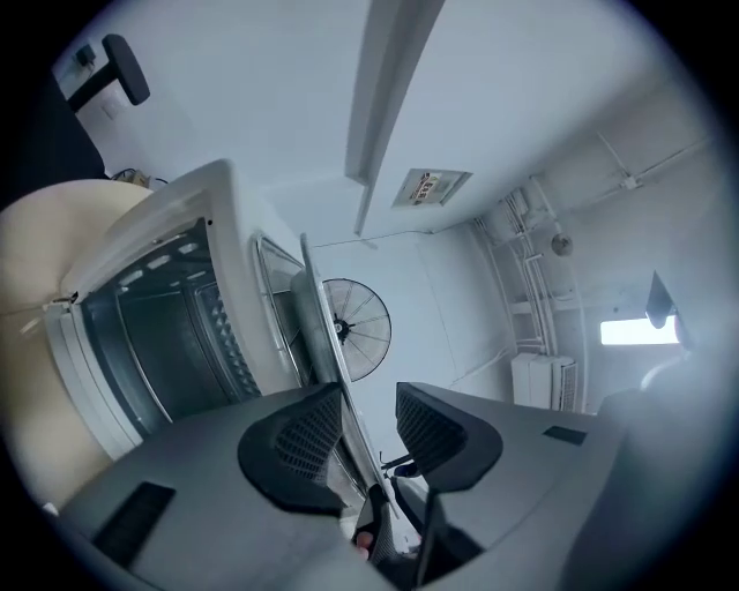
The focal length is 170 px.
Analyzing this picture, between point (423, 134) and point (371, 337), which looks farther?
point (371, 337)

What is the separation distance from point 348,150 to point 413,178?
1.565ft

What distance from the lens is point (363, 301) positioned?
129.0 cm

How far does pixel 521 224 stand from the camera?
146.4cm

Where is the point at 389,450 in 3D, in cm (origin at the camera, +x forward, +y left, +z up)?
(146.3, -19.0, -167.1)

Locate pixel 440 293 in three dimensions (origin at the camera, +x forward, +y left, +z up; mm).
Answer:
(1865, -768, -5)

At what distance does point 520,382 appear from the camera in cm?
159.3

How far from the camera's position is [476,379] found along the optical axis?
1.784 m

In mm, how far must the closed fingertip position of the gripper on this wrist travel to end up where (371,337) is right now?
1171

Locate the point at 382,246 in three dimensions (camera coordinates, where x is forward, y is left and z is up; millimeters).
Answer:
(1795, -117, 497)

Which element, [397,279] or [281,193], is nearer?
[281,193]

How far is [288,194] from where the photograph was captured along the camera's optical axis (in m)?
1.002

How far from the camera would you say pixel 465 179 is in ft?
3.723

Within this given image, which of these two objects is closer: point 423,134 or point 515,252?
point 423,134

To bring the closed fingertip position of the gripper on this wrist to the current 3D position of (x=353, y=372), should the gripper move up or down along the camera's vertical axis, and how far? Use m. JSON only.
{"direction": "down", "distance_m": 0.518}

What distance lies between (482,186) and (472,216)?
0.701 meters

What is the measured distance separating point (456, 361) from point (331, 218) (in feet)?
6.408

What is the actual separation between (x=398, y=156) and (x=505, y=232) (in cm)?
168.0

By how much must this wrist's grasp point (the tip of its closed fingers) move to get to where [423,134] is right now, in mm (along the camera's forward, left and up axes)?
(565, -251, 856)

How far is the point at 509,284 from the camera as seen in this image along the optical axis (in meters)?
1.866

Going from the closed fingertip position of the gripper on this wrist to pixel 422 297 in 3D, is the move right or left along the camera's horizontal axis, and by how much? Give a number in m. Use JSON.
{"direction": "right", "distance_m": 0.529}

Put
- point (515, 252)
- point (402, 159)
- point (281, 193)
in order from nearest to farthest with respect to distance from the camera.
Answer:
point (402, 159) → point (281, 193) → point (515, 252)

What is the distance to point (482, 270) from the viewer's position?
2.004 m

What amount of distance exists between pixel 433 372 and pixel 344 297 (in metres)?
1.263

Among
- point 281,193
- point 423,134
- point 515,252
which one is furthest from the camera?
point 515,252

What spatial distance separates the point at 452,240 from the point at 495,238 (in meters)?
0.567

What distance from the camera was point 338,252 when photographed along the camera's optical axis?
166.6 cm
